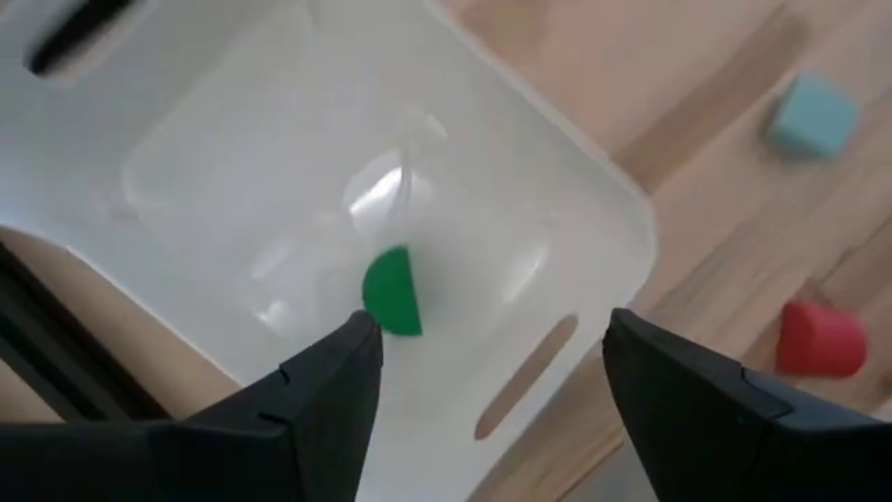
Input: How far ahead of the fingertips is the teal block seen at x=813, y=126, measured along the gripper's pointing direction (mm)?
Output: 137 millimetres more.
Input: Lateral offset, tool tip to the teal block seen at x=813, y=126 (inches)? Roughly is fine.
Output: I'd say 7 inches right.
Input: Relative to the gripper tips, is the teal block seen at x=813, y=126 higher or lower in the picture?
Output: In the picture, the teal block seen at x=813, y=126 appears higher than the gripper tips.
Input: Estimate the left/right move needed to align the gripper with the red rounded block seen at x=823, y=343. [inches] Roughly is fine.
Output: 7 inches right or so.
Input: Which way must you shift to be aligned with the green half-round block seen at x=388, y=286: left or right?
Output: Left, judging by the image.
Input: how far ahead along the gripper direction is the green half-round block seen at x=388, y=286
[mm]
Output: Approximately 103 millimetres.
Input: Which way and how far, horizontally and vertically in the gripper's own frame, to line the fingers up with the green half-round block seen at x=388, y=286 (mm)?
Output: Move 40 millimetres left and 33 millimetres down.
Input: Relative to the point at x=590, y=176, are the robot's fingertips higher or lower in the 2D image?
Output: The robot's fingertips are lower in the 2D image.
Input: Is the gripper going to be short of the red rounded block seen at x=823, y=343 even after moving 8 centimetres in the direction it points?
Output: yes
